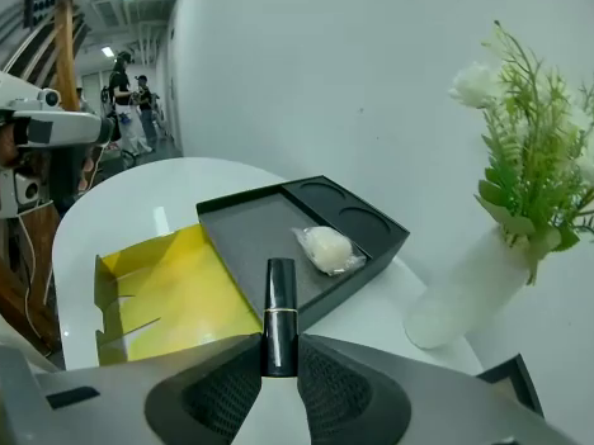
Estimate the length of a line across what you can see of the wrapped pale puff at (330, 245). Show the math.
Real size ≈ 4.2 cm
Edge pixels: (312, 262), (342, 234)
Size in pixels = √((342 − 312)² + (262 − 234)²) = 41 px
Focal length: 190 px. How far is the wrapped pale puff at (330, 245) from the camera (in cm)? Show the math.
Depth = focal length × real size / size in pixels = 190 × 4.2 / 41 = 19.5 cm
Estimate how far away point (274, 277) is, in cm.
12.8
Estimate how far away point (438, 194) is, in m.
0.255
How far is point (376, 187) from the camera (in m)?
0.351
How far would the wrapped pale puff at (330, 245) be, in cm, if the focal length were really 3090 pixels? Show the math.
Depth = focal length × real size / size in pixels = 3090 × 4.2 / 41 = 316.5 cm
